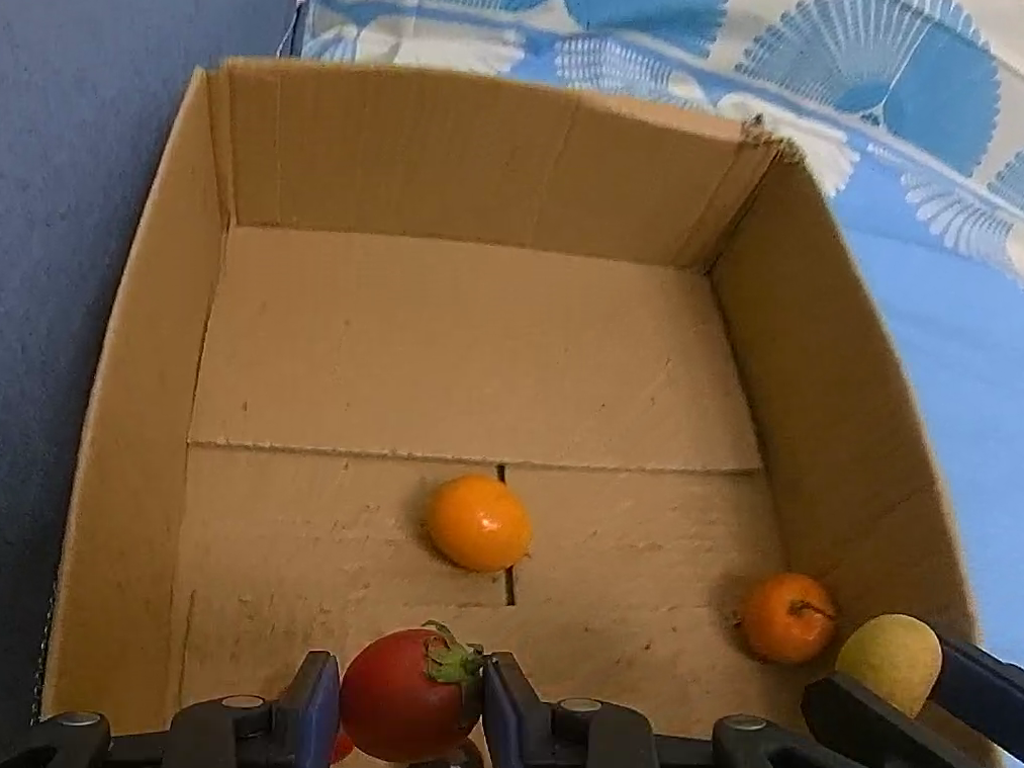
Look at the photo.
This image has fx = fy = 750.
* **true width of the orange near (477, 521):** 0.042 m.
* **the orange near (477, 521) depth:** 0.283 m.
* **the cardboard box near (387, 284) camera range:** 0.361 m.
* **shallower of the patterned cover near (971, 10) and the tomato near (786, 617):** The tomato.
